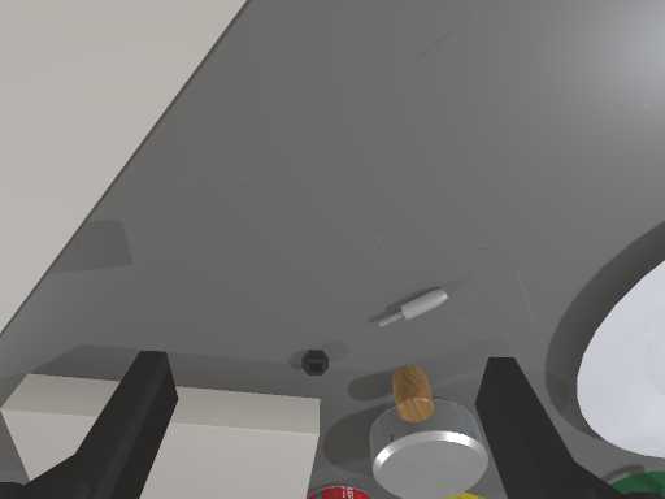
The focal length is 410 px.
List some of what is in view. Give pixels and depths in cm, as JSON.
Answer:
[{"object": "nut", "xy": [312, 359], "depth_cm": 27.8}, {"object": "can", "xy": [427, 452], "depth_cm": 29.0}, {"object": "cylinder", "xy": [412, 394], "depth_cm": 27.3}, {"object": "plug", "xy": [417, 306], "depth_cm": 25.5}, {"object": "box", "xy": [195, 443], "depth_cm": 28.8}]

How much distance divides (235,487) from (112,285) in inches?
7.21

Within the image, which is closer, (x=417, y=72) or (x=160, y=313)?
(x=417, y=72)

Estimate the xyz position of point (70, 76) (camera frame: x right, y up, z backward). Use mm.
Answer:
(-576, 381, -911)

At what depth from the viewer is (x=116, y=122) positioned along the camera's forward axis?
0.965m

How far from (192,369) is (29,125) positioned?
981mm

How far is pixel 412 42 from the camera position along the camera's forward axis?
18.6 centimetres

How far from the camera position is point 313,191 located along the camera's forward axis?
0.223m

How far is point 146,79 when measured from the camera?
36.11 inches

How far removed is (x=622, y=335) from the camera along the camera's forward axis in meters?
0.265

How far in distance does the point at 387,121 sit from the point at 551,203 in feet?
0.341

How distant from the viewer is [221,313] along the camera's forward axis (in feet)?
0.877

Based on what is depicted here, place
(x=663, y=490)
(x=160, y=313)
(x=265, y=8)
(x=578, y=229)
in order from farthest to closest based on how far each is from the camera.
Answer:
(x=663, y=490), (x=160, y=313), (x=578, y=229), (x=265, y=8)

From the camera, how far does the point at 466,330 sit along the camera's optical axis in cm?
27.7

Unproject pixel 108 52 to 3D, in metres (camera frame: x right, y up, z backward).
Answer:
(-0.480, 0.422, -0.888)

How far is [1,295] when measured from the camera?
4.016 feet

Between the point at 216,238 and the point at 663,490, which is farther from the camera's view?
the point at 663,490

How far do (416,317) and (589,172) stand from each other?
0.129 metres
